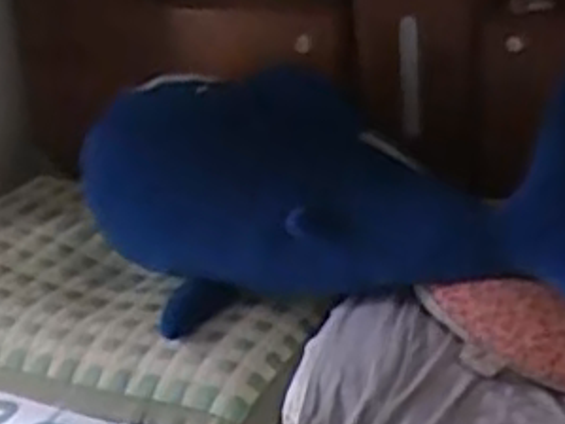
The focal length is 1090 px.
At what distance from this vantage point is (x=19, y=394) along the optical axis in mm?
1454

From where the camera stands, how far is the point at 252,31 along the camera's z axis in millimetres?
1589

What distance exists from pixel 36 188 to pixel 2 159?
0.089 meters

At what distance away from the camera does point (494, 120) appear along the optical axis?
1495 millimetres

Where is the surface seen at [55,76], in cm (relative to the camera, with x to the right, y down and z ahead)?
(-36.2, -21.6, 177.4)

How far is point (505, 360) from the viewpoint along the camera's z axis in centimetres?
118.0

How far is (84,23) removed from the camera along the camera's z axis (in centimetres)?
172.9

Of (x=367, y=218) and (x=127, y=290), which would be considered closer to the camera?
(x=367, y=218)

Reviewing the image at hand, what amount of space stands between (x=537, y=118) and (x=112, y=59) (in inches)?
26.88

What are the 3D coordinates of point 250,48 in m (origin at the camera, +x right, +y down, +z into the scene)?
(-0.047, -0.241, 1.612)

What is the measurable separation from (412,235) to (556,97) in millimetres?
293

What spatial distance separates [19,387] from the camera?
1471 millimetres

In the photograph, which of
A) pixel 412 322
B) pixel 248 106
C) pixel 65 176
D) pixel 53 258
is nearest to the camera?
pixel 412 322

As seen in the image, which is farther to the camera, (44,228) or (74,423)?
(44,228)

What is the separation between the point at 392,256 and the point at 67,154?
739 millimetres

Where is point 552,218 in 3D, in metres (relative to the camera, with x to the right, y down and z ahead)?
(0.309, 0.008, 1.233)

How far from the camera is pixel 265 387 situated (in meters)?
1.350

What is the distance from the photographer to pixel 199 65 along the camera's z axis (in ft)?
5.530

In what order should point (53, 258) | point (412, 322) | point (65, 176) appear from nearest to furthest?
point (412, 322)
point (53, 258)
point (65, 176)

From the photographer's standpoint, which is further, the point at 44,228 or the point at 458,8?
the point at 44,228

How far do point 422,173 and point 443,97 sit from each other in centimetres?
19.3

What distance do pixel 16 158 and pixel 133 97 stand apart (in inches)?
15.15

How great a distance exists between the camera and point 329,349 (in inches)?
51.62
